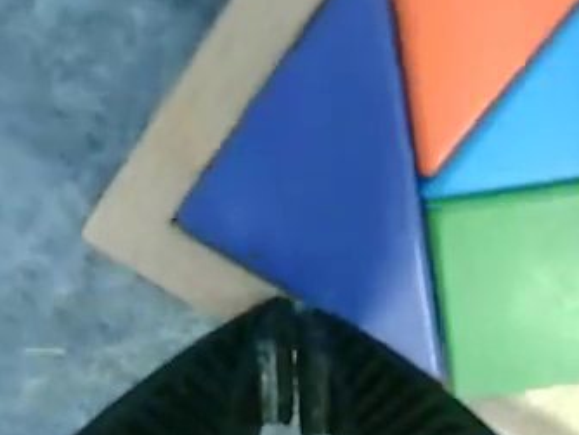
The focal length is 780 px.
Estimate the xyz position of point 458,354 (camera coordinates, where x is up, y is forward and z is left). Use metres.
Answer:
(-0.021, 0.119, -0.026)

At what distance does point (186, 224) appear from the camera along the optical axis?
0.375ft

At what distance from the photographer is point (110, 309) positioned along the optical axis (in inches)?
5.25

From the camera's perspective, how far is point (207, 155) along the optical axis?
10.9 cm

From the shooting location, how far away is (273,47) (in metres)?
0.100

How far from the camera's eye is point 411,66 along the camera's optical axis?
9.9 cm

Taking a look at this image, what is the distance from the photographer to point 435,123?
0.102m

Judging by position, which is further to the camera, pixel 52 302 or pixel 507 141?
pixel 52 302

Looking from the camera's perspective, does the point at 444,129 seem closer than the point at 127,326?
Yes

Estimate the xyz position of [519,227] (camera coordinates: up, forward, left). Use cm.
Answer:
(-0.2, 10.8, -3.2)

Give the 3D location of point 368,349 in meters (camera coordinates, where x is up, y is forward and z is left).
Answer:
(-0.019, 0.112, -0.011)

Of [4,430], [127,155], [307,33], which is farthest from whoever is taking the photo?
[4,430]

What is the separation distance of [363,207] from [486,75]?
0.025m

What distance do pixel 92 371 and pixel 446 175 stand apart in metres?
0.073

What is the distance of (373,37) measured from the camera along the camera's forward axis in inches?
3.85

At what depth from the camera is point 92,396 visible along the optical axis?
143 mm

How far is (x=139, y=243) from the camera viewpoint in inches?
4.65

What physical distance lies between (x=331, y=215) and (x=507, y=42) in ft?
0.111

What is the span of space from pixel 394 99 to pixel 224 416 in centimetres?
4.6

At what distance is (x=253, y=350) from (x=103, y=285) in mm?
33

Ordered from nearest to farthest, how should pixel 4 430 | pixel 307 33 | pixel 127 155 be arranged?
pixel 307 33 → pixel 127 155 → pixel 4 430

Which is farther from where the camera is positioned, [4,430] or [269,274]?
[4,430]
